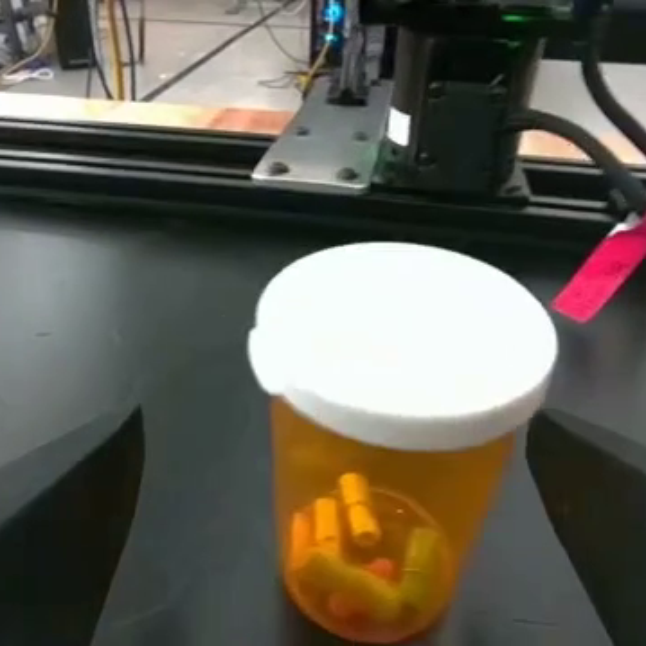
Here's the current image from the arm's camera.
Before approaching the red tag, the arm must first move 10.2 cm right and 1.5 cm up.
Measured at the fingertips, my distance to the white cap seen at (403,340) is 3.1 cm.
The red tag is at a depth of 19.2 cm.
